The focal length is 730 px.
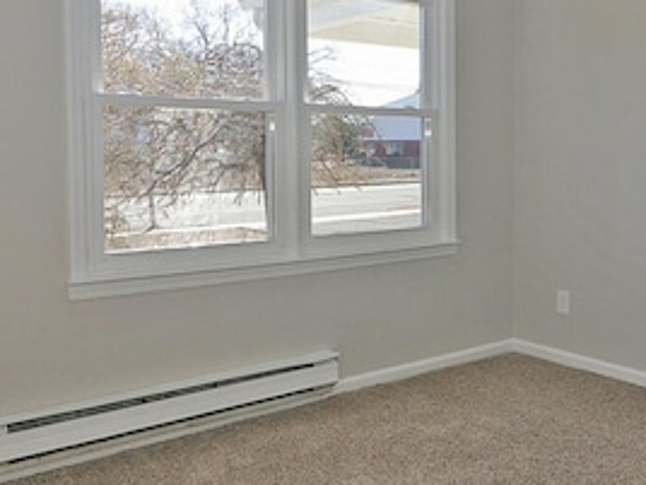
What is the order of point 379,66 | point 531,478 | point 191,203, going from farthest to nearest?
point 379,66 > point 191,203 > point 531,478

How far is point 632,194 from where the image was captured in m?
3.60

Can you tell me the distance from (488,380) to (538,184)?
114 cm

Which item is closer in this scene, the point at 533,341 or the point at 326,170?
the point at 326,170

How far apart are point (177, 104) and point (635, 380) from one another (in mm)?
2616

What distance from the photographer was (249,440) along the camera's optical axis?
10.1 feet

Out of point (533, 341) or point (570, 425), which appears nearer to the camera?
point (570, 425)

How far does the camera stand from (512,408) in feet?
11.0

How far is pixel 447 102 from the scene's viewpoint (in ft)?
12.7

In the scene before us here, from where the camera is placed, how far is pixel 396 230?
12.3 feet

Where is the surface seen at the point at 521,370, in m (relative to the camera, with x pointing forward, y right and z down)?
(3.93, 1.08, 0.68)

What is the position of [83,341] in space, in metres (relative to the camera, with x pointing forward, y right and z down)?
(2.90, -0.91, 0.37)

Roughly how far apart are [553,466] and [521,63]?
2.33 metres

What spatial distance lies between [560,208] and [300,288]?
1580 mm

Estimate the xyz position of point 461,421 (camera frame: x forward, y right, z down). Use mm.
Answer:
(3222, 616, 772)

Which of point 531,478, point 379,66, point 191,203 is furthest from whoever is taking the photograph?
point 379,66

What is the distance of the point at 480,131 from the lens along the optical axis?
4.04 metres

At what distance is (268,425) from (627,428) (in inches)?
60.3

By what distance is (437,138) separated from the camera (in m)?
3.91

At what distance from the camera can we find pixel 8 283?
8.96 ft

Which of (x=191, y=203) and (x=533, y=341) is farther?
(x=533, y=341)

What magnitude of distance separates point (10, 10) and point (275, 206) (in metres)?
1.34

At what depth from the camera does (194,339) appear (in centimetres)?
315
